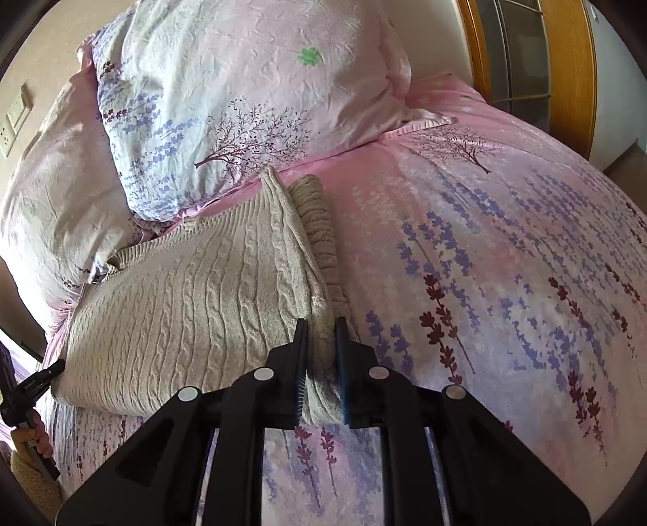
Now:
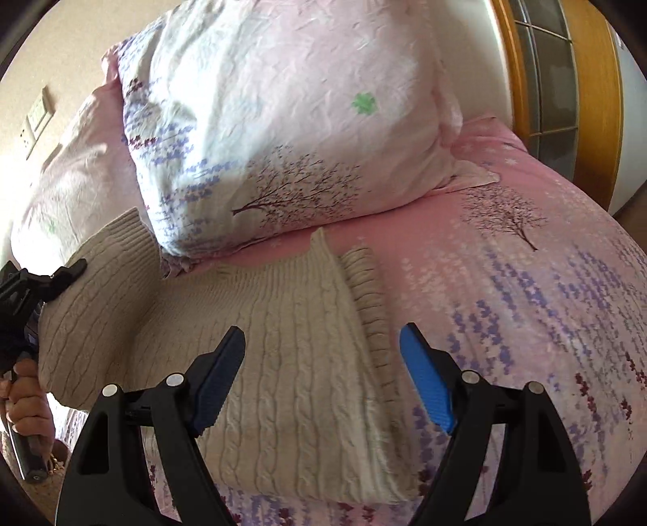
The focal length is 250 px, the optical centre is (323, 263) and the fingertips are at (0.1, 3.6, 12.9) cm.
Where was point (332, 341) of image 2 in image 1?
[278, 252]
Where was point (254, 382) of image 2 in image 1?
[201, 302]
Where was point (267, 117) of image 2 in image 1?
[223, 76]
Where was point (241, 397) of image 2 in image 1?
[193, 320]
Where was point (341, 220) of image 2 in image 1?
[297, 165]
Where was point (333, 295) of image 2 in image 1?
[279, 215]
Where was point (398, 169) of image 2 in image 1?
[345, 112]
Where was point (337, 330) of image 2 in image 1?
[283, 242]
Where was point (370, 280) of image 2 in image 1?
[315, 199]
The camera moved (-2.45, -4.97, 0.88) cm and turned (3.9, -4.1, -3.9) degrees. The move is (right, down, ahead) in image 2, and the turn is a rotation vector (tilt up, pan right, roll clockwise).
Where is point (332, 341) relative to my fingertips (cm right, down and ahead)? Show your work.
Match in image 1: (278, 252)
Lens distortion: small
Without the rotation = (278, 252) rotated by (-3.9, 4.1, 3.9) degrees = (297, 267)
Disparity in y = 267 − 341 = -74 px
Pixels from centre = 267 − 263 = 4 px
Depth = (focal length × move down − pixels from centre × move ahead) / disparity = (250 × (-4.97) − 4 × 0.88) / (-74) = (-1242.5 − 3.52) / (-74) = -1246.02 / (-74) = 16.8 cm
Right of the camera ≈ 0.7 cm
Down from the camera ≈ 5.4 cm
Offset = (right, down, depth) − fingertips = (0.7, 5.4, 16.8) − (0.1, 3.6, 12.9) = (0.6, 1.8, 3.9) cm
Between the fingers? no
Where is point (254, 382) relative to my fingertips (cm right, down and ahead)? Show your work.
Match in image 1: (201, 302)
Lens distortion: too large to triangulate
Depth ≈ 16.2 cm
Right of the camera ≈ -5.0 cm
Down from the camera ≈ 8.7 cm
Offset = (right, down, depth) − fingertips = (-5.0, 8.7, 16.2) − (0.1, 3.6, 12.9) = (-5.1, 5.1, 3.3) cm
Between the fingers? no
